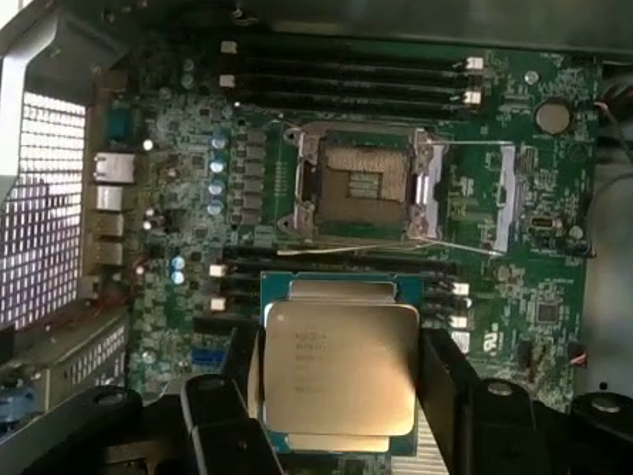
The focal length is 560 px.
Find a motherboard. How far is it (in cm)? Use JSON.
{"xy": [263, 151], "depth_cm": 35.4}
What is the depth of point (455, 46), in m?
0.35
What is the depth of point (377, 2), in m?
0.28
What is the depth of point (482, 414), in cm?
9.3
